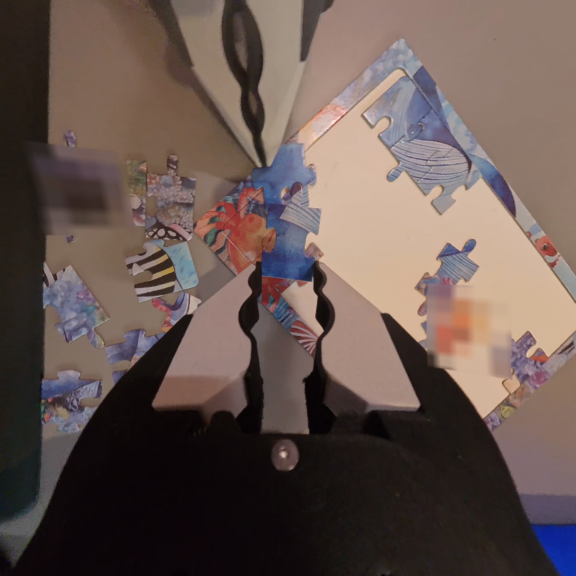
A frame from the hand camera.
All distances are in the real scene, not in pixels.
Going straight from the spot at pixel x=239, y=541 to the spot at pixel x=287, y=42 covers 6.9 inches.
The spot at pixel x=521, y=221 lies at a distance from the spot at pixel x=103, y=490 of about 11.7 inches.
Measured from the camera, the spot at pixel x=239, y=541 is 1.5 inches away.
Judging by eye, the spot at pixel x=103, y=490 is 1.9 inches from the camera.
